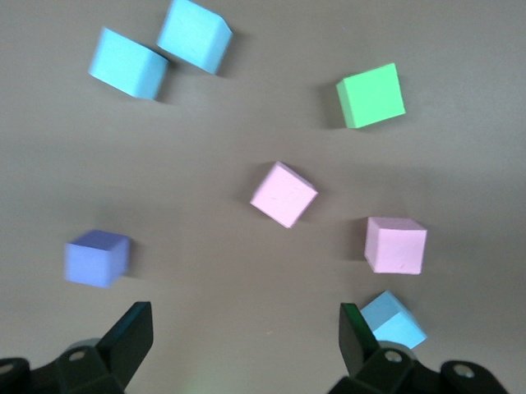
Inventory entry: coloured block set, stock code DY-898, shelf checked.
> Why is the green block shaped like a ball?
It isn't a ball; the green block is a cube.
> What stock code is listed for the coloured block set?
DY-898
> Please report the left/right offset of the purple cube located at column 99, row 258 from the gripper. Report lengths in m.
left by 0.225 m
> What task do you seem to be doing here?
I seem to be picking up or sorting coloured cubes scattered on a grey surface.
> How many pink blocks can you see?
There are two pink blocks.
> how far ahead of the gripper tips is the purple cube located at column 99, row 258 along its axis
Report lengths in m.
0.280 m
